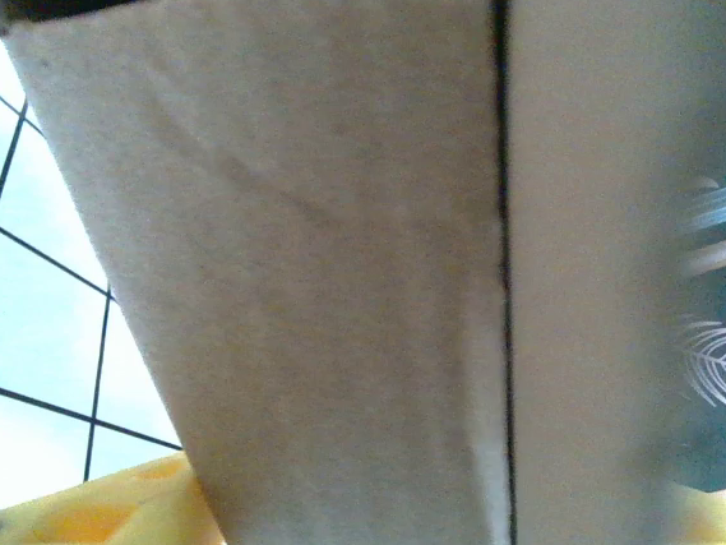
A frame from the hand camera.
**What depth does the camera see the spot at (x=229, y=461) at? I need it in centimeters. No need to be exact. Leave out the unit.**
7

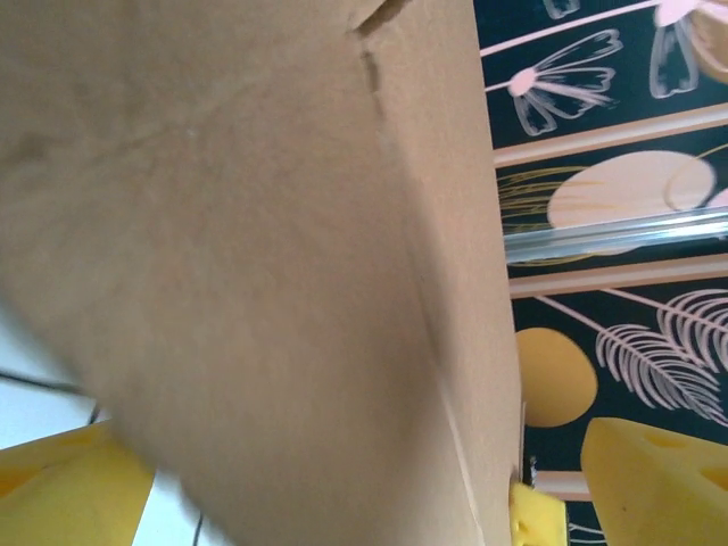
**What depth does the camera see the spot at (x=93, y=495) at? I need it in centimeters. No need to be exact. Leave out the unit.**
7

